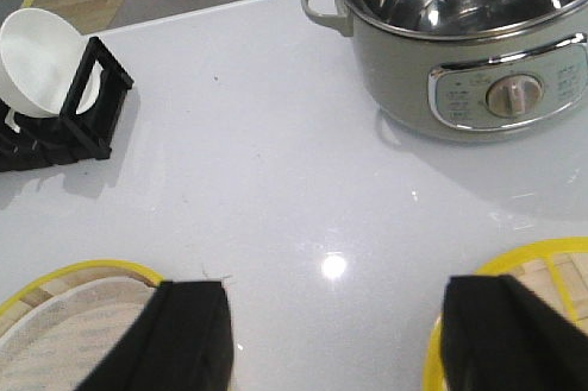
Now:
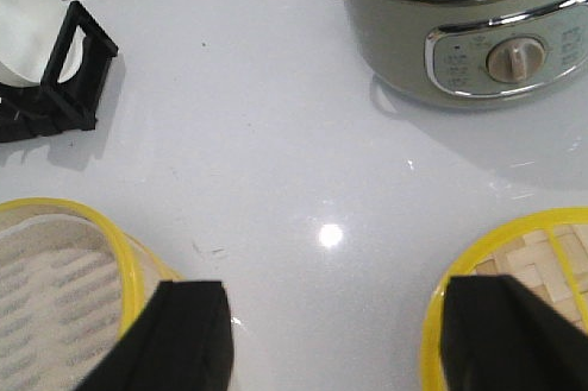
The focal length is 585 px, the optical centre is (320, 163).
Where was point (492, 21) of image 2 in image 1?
[491, 60]
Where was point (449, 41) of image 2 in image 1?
[450, 77]
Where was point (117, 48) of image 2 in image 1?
[132, 81]
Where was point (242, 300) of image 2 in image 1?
[250, 325]
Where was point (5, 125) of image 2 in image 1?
[22, 154]
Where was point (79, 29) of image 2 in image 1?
[97, 63]
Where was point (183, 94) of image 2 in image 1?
[195, 125]
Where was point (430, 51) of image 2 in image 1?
[432, 87]
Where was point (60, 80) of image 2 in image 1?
[78, 111]
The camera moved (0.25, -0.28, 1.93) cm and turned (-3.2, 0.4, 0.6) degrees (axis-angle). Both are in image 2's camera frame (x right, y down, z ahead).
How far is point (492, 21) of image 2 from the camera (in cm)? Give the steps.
Match in image 1: (491, 60)
Lens distortion: small
With the camera's turn undone = (491, 60) rotated by (3.2, -0.4, -0.6) degrees = (487, 24)
Shift in x = 487 - 492 = -5 px, too small to triangulate
Depth ≈ 40.0 cm
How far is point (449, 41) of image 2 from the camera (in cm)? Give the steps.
Match in image 1: (450, 77)
Lens distortion: small
With the camera's turn undone = (450, 77) rotated by (3.2, -0.4, -0.6) degrees = (446, 42)
Shift in x = 446 - 449 = -3 px, too small to triangulate
Depth ≈ 41.7 cm
